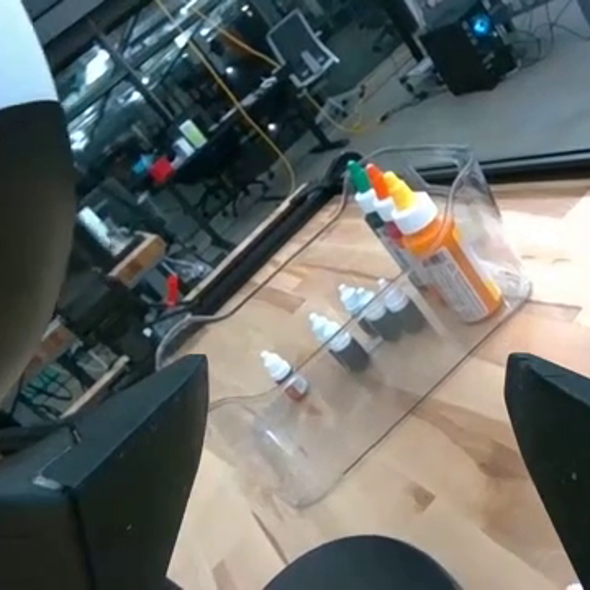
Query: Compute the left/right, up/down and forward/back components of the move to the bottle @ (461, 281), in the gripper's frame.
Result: 83 mm to the right, then 62 mm down, then 240 mm forward
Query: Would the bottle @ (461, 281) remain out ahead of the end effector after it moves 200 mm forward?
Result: Yep
